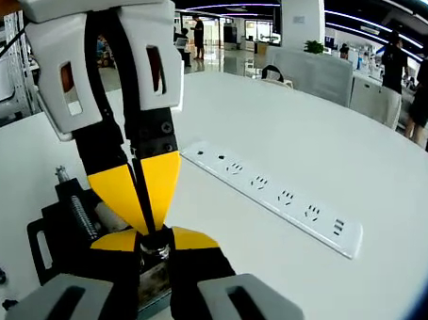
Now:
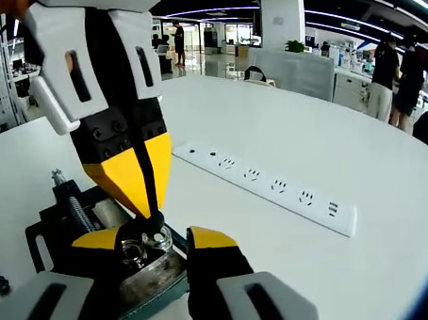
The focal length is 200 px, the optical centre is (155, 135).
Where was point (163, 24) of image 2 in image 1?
[183, 18]
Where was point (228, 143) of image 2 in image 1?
[239, 147]
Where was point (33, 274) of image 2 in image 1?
[34, 270]
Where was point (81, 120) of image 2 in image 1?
moved
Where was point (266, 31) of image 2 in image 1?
[286, 29]
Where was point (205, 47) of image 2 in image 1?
[224, 42]
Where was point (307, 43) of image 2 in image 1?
[327, 44]
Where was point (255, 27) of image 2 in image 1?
[275, 25]
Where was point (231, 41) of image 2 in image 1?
[250, 38]
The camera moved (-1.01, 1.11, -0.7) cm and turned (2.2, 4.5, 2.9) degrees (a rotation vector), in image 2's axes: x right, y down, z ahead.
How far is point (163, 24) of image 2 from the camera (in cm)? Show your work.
Same point in image 1: (183, 18)
Lens distortion: too large to triangulate
Depth by eye ~ 494.0 cm
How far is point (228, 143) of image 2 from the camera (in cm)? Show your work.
Same point in image 1: (239, 147)
Lens distortion: too large to triangulate
Depth by eye ~ 32.5 cm
